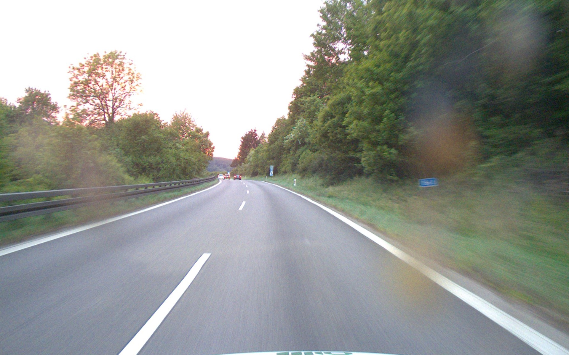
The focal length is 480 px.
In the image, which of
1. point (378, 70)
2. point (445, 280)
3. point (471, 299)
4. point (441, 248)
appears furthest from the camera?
point (378, 70)

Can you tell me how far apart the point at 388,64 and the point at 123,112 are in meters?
46.3

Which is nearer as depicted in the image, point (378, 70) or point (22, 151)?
point (22, 151)

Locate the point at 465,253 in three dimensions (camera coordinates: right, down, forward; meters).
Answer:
(3.00, 1.28, 8.12)

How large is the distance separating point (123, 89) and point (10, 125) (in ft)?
160

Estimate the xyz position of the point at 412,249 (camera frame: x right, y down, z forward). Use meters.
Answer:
(2.60, 1.51, 10.08)

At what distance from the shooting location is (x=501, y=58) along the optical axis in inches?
691

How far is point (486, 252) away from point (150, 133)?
53.5 meters

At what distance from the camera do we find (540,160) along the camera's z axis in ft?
46.5

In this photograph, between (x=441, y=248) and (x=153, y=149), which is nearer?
(x=441, y=248)

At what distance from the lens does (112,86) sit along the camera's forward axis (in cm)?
6389

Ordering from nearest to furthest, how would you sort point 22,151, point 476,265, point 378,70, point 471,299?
point 471,299 → point 476,265 → point 22,151 → point 378,70

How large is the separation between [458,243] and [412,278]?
238 centimetres

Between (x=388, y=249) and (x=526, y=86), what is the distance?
11.5 meters

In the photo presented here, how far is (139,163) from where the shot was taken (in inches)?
2189

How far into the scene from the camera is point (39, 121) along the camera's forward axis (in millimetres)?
66944

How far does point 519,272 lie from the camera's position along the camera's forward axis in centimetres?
673

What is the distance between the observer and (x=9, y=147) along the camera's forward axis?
58.1ft

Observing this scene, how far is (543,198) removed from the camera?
11.0 metres

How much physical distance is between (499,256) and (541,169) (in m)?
7.20

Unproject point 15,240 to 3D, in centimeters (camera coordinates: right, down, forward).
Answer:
(-605, 138, 1057)

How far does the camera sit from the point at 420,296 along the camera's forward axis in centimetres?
604

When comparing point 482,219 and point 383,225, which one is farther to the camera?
point 383,225
